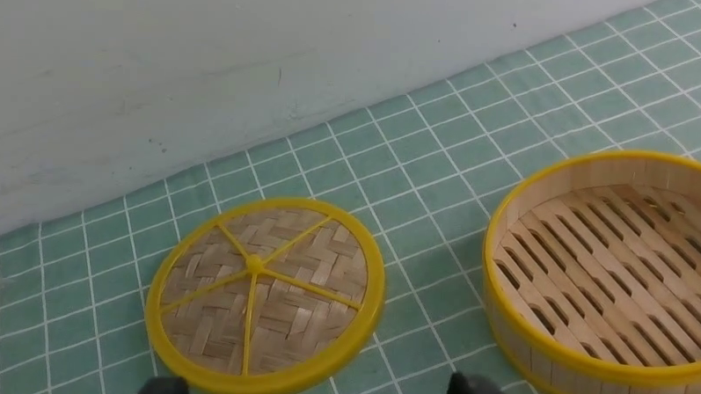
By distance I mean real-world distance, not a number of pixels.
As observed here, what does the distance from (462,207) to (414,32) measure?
0.706 feet

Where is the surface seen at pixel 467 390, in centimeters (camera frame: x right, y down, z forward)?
(1.7, 2.8, 11.4)

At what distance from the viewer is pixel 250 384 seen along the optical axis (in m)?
0.672

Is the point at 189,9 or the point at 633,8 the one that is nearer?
the point at 189,9

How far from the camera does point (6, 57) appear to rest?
0.752 m

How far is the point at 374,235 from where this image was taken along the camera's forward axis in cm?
78.8

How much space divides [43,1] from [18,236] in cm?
28.9

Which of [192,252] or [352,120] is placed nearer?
[192,252]

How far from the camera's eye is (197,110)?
2.834ft

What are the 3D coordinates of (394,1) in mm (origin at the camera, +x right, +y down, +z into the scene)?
(45, -206, 852)

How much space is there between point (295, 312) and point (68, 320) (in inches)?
9.77

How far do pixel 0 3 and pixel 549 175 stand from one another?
1.706 ft

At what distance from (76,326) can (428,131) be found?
42.4 cm

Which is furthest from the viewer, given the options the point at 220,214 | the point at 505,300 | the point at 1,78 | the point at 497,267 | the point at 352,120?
the point at 352,120

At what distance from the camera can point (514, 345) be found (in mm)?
636

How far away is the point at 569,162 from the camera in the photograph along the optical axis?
0.722 metres

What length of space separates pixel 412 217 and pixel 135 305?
290 mm

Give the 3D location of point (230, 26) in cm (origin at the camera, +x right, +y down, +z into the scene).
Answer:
(-12.3, -17.3, 80.8)

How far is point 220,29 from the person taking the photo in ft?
2.648

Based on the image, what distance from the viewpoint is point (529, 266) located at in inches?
27.44

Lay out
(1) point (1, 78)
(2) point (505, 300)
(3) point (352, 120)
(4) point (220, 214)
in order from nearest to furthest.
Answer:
(2) point (505, 300)
(1) point (1, 78)
(4) point (220, 214)
(3) point (352, 120)

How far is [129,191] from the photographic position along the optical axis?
90.5 cm
